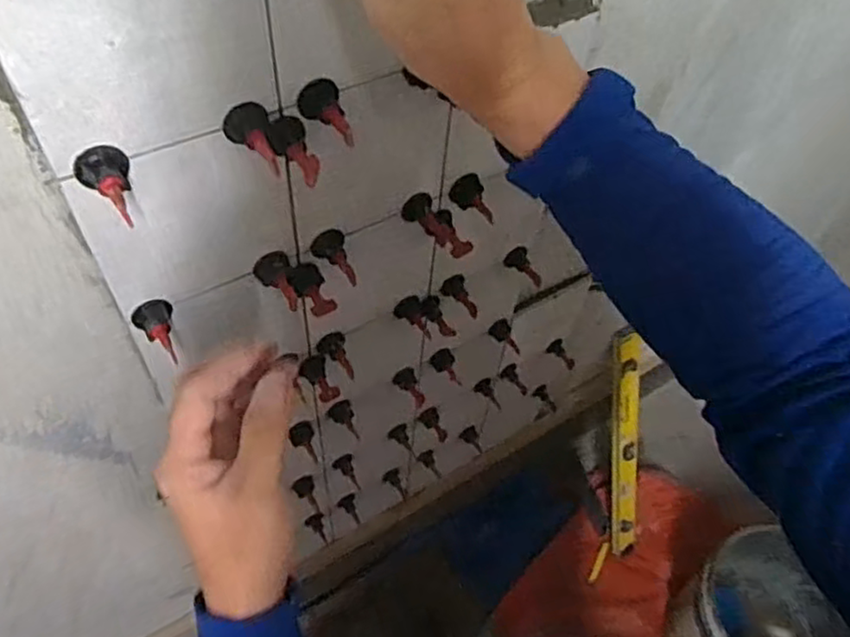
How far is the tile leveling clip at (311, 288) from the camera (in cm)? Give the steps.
Edges: (298, 263), (325, 315)
Physical size ≈ 5.1 cm
Size in the image = √((325 - 298)² + (315 - 263)²) = 59 px
Focal length ≈ 680 px
Depth = focal length × physical size / size in the image = 680 × 5.1 / 59 = 58.8 cm
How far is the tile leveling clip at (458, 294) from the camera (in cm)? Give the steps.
Edges: (441, 284), (477, 313)
Physical size ≈ 5.2 cm
Size in the image = √((477 - 441)² + (313 - 284)²) = 46 px
Depth = focal length × physical size / size in the image = 680 × 5.2 / 46 = 76.9 cm
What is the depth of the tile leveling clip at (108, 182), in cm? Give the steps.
Edges: (72, 170), (133, 225)
Physical size ≈ 5.1 cm
Size in the image = √((133 - 72)² + (225 - 170)²) = 82 px
Depth = focal length × physical size / size in the image = 680 × 5.1 / 82 = 42.3 cm
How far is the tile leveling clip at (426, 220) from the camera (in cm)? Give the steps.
Edges: (401, 208), (448, 241)
Physical size ≈ 5.3 cm
Size in the image = √((448 - 401)² + (241 - 208)²) = 57 px
Depth = focal length × physical size / size in the image = 680 × 5.3 / 57 = 63.2 cm
